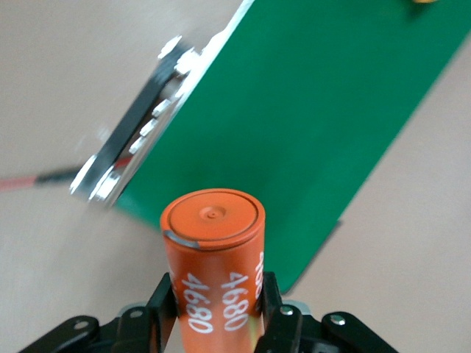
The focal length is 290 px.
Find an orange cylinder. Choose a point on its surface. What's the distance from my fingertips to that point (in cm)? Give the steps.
Where the fingertips would meet: at (219, 287), depth ~ 16.4 cm
Orange cylinder: at (213, 227), depth ~ 11.6 cm
Forward = object depth - fingertip depth = 11.6 - 16.4 = -4.8 cm
Right of the fingertips ~ 0.1 cm
Down from the fingertips ~ -4.3 cm
Distance = sqrt(forward**2 + right**2 + down**2) = sqrt((-4.8)**2 + 0.1**2 + (-4.3)**2) = 6.4 cm
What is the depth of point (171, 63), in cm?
20.1
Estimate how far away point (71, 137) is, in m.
0.232
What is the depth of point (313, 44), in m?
0.191
